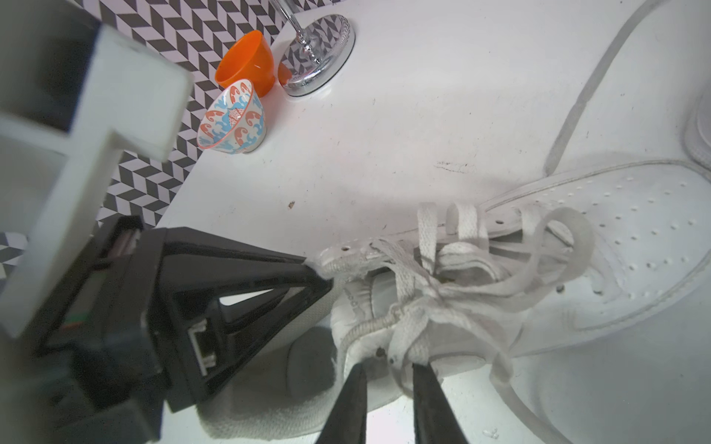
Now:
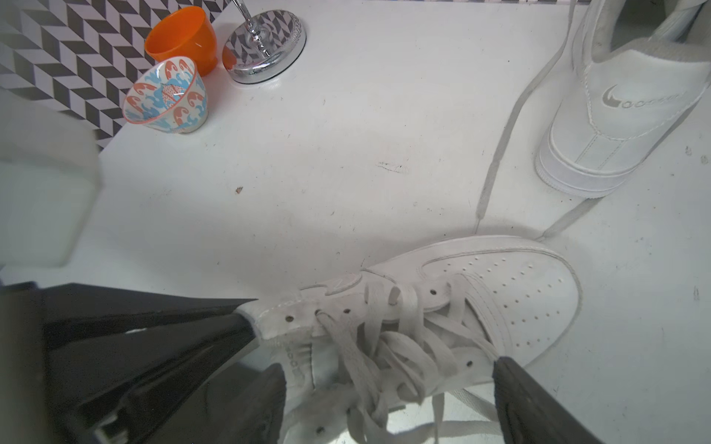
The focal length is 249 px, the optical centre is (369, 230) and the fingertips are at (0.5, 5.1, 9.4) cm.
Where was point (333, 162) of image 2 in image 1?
[385, 168]
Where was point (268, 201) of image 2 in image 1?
[318, 215]
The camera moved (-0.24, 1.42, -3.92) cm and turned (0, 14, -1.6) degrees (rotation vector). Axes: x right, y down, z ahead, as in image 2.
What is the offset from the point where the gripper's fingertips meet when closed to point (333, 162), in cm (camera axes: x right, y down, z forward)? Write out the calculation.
In image 1: (385, 168)
Lens distortion: small
Corrected for the turn = (385, 168) rotated by (0, -14, 1.6) degrees = (325, 167)
Disparity in x = 325 − 333 = -8 px, too small to triangulate
Depth by eye ≈ 30.5 cm
Right of the camera ≈ -4.4 cm
Down from the camera ≈ -7.7 cm
From the fingertips = (right, down, depth) − fingertips = (-4.4, -7.7, 30.5) − (0.5, 5.1, 9.4) = (-4.9, -12.8, 21.1) cm
Between the fingers? no
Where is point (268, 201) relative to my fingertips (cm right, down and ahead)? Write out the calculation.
In image 1: (318, 215)
Lens distortion: small
Corrected for the turn = (318, 215) rotated by (0, -14, 1.6) degrees = (250, 211)
Disparity in x = 250 − 268 = -18 px
Pixels from centre = 250 − 369 = -119 px
Depth = (focal length × move right − pixels from centre × move ahead) ÷ disparity = (249 × (-0.24) − (-119) × (-3.92)) ÷ (-18) = (-59.76 − 466.48) ÷ (-18) = -526.24 ÷ (-18) = 29.2 cm
Right of the camera ≈ -11.8 cm
Down from the camera ≈ -3.2 cm
From the fingertips = (right, down, depth) − fingertips = (-11.8, -3.2, 29.2) − (0.5, 5.1, 9.4) = (-12.3, -8.3, 19.8) cm
Between the fingers? no
